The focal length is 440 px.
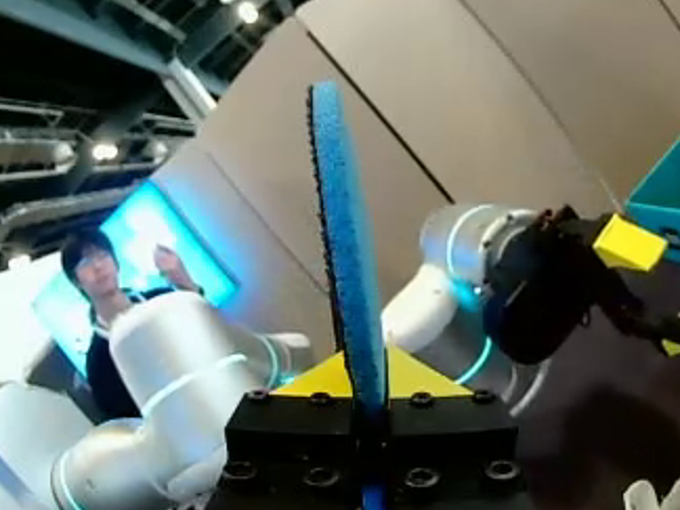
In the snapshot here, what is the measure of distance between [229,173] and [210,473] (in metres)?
1.78

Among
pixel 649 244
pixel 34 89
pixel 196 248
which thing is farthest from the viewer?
pixel 34 89

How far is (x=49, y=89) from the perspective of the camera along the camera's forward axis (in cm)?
489.7

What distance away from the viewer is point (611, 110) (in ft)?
5.52

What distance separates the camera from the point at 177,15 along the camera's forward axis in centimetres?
570.8

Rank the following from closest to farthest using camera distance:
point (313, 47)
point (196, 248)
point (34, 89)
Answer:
point (313, 47) < point (196, 248) < point (34, 89)

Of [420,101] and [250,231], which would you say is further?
[250,231]

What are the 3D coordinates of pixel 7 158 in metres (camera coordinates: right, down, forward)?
(-4.769, -1.130, 4.872)

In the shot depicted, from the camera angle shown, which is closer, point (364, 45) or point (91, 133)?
point (364, 45)

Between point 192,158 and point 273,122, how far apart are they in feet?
1.67

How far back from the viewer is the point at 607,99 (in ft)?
5.48

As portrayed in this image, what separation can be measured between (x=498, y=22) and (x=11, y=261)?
771.3 cm

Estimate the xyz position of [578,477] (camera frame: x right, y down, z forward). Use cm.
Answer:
(32.5, 33.3, 50.8)

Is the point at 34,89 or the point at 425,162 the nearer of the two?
the point at 425,162

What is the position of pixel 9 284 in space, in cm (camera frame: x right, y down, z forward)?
(-279.3, 37.0, 297.8)

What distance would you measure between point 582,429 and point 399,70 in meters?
1.46

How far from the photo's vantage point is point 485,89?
1718mm

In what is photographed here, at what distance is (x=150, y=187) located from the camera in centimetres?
185.2

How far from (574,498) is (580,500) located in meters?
0.01

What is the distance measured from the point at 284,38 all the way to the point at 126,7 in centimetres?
467.3

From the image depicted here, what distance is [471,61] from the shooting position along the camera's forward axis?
67.16 inches

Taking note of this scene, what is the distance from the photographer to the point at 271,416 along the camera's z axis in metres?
0.09

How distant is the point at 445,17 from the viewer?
66.36 inches
